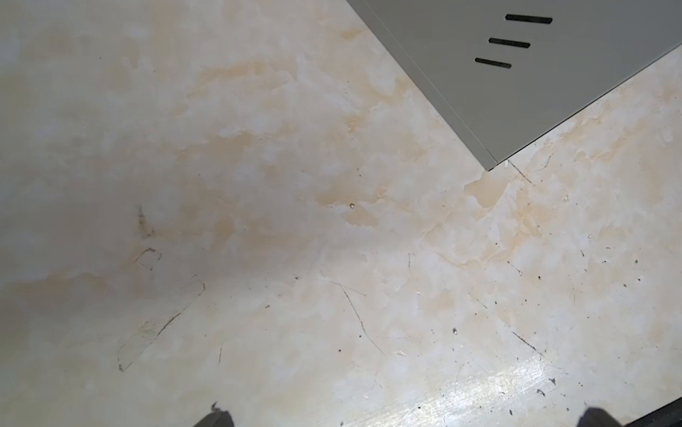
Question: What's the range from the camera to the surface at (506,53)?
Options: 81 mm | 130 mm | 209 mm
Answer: 209 mm

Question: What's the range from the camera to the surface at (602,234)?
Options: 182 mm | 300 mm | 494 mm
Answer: 300 mm

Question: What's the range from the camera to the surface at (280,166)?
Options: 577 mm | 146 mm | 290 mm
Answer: 290 mm

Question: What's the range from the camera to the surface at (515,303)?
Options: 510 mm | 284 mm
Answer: 284 mm

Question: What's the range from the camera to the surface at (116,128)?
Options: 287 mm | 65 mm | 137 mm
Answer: 287 mm

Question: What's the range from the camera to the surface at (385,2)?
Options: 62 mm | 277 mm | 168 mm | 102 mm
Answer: 277 mm

